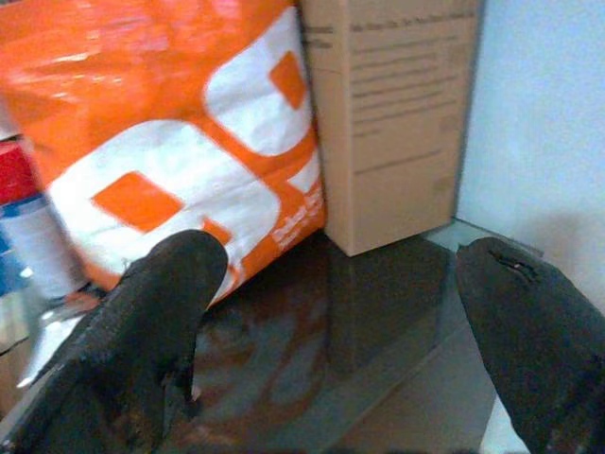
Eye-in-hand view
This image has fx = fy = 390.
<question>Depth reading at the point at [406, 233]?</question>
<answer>about 20.8 in</answer>
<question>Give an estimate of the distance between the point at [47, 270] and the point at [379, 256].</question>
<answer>about 16.2 in</answer>
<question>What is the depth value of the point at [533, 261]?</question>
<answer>about 3.2 in</answer>
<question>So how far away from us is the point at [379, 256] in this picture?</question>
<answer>about 19.9 in</answer>
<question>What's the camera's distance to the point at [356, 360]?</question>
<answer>about 15.0 in</answer>
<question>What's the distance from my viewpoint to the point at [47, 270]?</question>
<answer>about 18.2 in</answer>
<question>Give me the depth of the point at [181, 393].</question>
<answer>about 2.9 in</answer>
